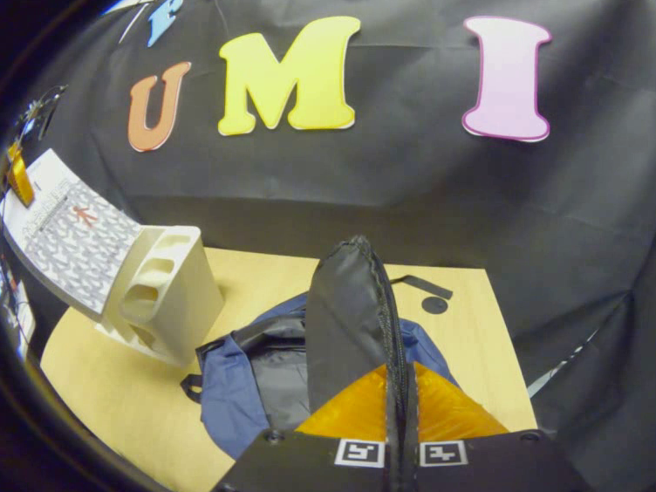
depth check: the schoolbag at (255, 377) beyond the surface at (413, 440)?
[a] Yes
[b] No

[a] Yes

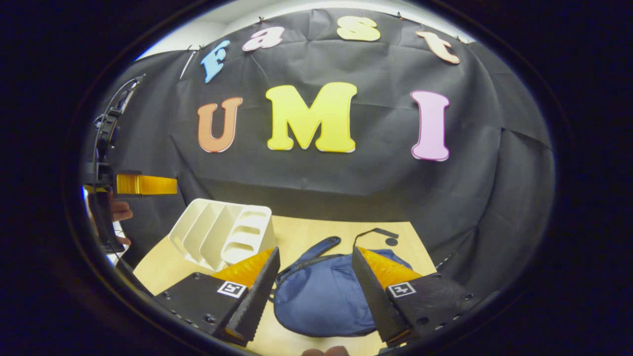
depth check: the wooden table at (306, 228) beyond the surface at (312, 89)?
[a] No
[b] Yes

[b] Yes

